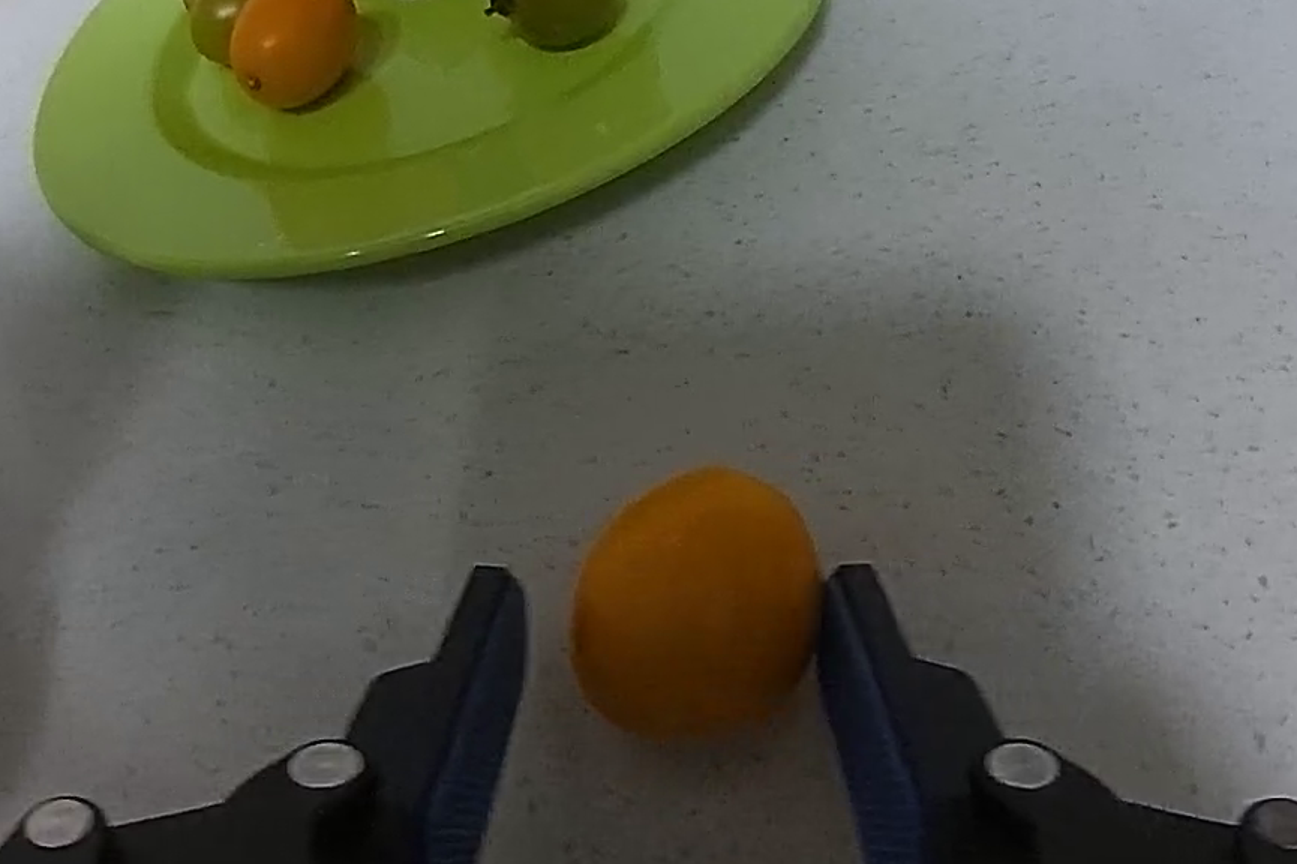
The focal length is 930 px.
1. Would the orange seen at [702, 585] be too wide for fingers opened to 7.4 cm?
nope
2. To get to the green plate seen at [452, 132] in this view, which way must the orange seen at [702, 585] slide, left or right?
left
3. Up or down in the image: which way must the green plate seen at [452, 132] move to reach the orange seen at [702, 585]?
down
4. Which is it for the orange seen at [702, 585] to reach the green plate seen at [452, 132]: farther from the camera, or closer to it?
farther
